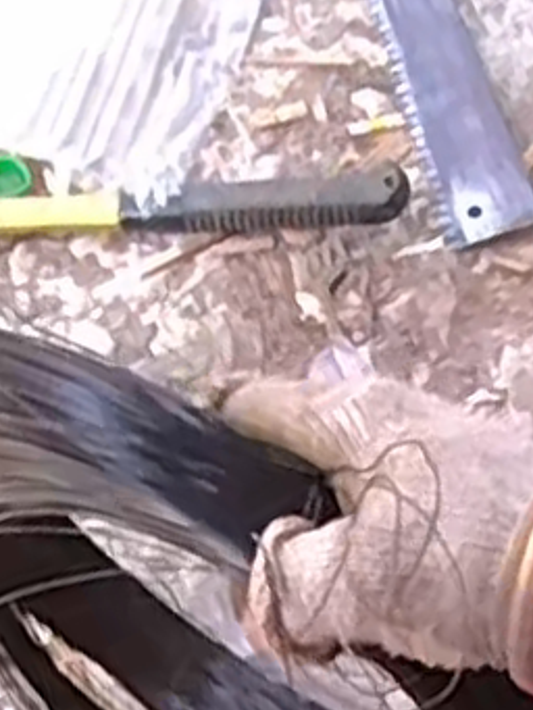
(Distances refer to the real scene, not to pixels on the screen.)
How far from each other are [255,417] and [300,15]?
545 mm

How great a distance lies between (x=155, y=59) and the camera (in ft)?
2.810

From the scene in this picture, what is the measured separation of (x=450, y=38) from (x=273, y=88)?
11.7cm

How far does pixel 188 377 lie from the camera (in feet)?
2.497

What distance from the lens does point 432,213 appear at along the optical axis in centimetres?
81.0

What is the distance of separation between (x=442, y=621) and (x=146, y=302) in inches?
18.32

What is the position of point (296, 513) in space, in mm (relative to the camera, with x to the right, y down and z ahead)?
(9, 45, 379)

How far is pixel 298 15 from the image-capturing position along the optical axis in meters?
0.895

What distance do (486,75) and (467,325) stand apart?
0.580 ft

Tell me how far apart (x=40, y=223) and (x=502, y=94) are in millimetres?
299

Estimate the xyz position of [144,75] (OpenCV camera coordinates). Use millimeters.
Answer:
(-73, -168, 848)

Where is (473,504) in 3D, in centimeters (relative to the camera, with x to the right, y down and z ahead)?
(5.4, 3.9, 34.9)

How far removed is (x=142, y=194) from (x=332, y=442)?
44.1cm

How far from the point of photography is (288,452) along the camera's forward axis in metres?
0.392

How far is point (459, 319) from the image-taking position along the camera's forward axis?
781 mm

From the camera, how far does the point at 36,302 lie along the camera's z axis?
793mm

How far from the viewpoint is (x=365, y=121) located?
0.852 metres

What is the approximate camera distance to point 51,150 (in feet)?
2.632
